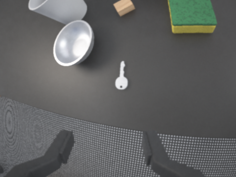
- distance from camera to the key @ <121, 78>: 212 mm
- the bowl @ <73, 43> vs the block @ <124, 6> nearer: the block
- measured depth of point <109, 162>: 939 mm
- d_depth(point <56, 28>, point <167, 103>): 101 mm
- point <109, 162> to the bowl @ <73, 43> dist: 934 mm
